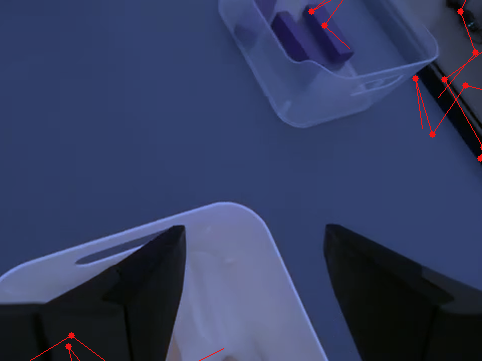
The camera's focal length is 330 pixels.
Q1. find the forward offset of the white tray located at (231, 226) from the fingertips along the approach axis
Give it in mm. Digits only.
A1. 73

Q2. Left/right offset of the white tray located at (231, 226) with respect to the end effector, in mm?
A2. left by 5

